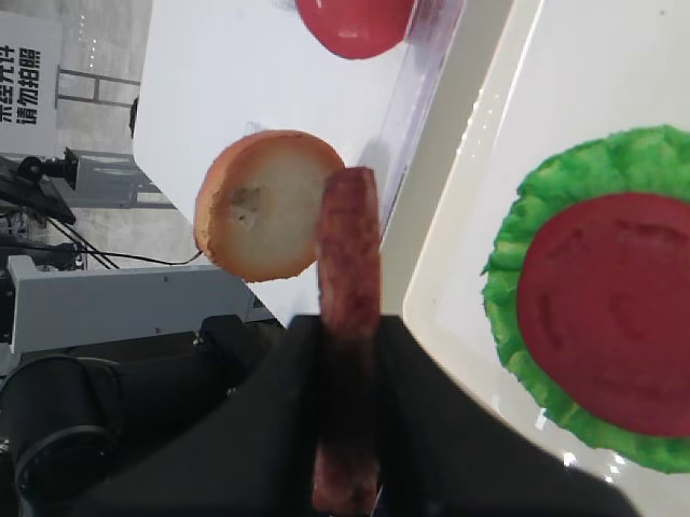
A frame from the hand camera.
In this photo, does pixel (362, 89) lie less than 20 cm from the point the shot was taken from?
no
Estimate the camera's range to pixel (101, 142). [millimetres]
2925 mm
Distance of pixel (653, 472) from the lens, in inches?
8.0 in
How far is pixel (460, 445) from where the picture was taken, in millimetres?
68 mm
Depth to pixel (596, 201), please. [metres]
0.188 m
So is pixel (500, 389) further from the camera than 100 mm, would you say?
yes
